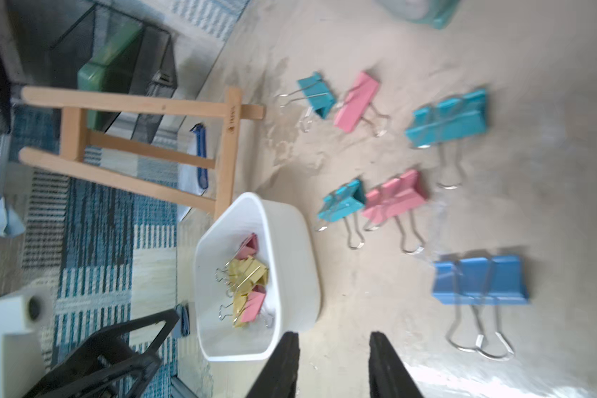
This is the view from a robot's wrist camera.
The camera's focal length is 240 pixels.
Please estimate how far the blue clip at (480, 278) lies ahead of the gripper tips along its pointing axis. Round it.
6 centimeters
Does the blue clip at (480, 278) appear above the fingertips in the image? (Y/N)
Y
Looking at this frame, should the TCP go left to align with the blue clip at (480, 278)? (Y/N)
N
